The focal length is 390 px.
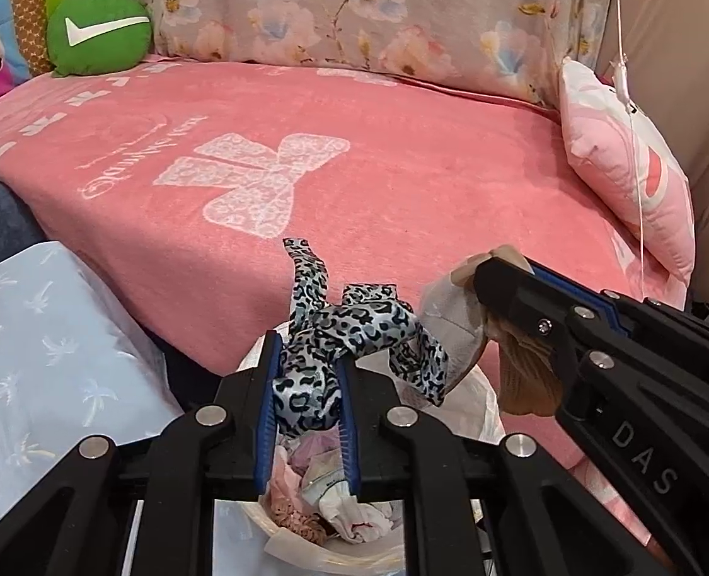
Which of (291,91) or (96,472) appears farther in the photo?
(291,91)

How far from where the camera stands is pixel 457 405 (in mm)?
374

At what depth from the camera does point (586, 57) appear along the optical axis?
0.63m

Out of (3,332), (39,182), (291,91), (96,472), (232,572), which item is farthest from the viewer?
(291,91)

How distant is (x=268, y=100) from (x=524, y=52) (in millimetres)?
592

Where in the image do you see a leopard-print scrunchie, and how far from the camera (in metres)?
(350, 329), 0.115 metres

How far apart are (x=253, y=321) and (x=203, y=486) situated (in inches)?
15.48

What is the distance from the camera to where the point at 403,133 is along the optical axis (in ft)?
2.10

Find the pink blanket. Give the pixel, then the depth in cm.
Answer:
(364, 183), 52.3 cm

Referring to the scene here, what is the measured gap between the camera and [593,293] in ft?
0.39

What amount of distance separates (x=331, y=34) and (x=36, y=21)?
90.9 centimetres

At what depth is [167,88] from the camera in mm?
730

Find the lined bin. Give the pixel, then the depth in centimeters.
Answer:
[478,398], 35.0 centimeters

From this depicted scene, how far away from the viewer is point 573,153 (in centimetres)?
48.0

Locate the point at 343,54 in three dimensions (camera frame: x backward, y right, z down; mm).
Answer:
(-844, -14, -580)

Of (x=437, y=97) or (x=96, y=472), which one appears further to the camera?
(x=437, y=97)

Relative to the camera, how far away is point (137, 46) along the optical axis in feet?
2.87

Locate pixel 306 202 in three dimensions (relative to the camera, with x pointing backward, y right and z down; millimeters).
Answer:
(-479, -60, -108)

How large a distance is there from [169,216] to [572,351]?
0.45 m

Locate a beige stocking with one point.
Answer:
[524,382]

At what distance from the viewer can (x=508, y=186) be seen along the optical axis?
552 millimetres
